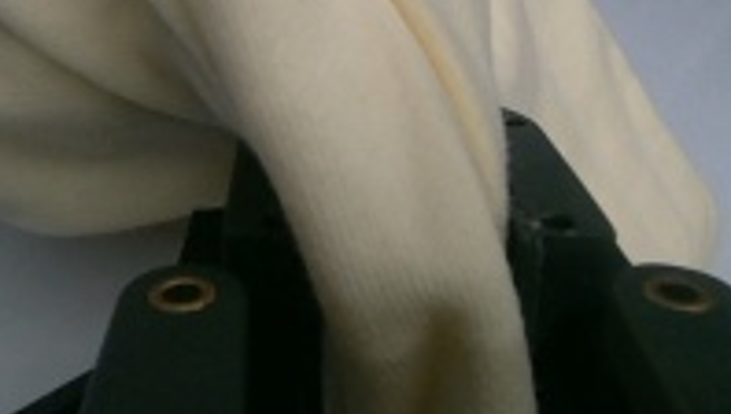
If you stretched a string from the spot at pixel <145, 212> straight to the spot at pixel <670, 83>, how long would it be?
Answer: 19.7 cm
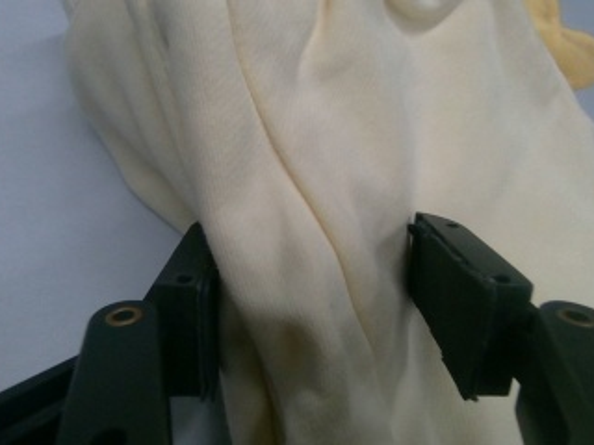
If you stretched a string from the spot at pixel <253, 373> straight to the spot at pixel <286, 177>, how long would it be?
Answer: 3.3 cm
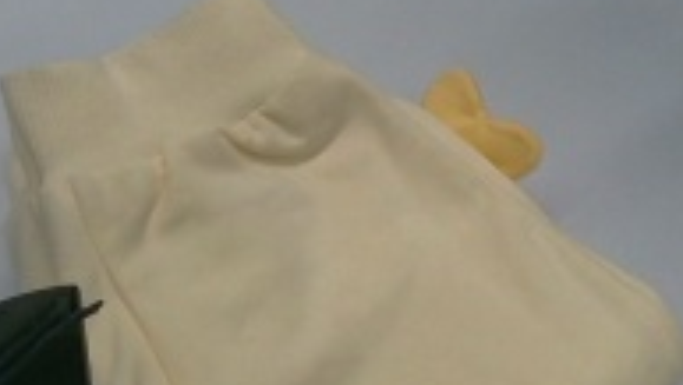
If you stretched a string from the spot at pixel <497, 44> straight to the spot at pixel <560, 217>, how long would it be?
Answer: 10.5 cm
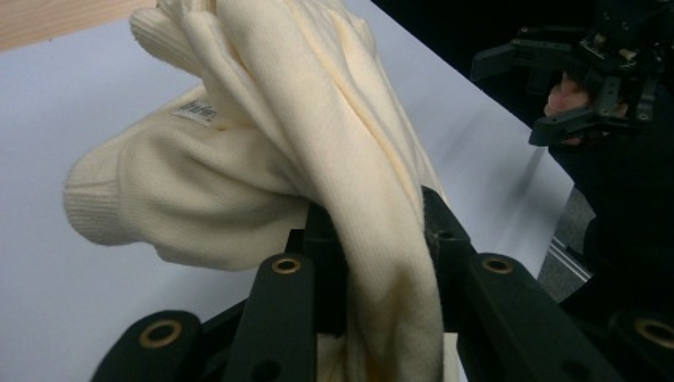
If you stretched a string from the spot at pixel <374, 350> straight to the spot at pixel <124, 67>, how long would it be?
Answer: 35.7 cm
